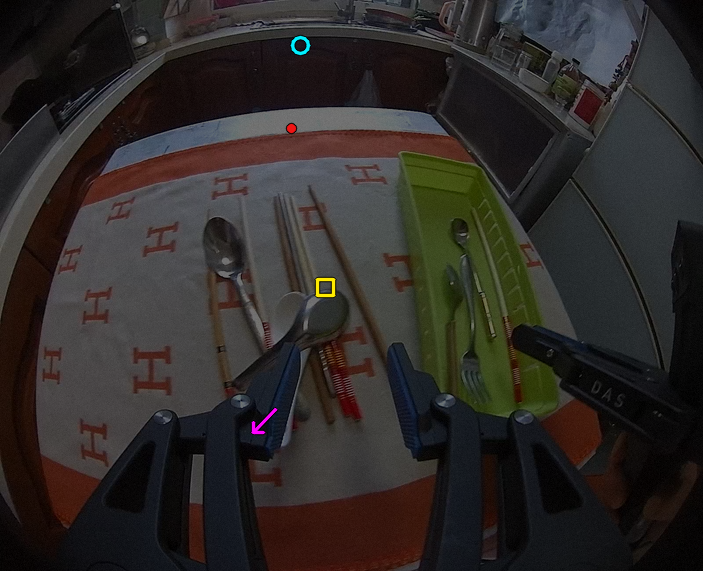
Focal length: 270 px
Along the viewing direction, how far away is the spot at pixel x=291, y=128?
389 millimeters.
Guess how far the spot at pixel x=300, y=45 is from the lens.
672 millimeters.
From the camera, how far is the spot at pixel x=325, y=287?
245 millimeters.
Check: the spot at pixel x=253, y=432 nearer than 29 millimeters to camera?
Nope.
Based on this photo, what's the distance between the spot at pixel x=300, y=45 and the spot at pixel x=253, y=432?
1047 millimeters.
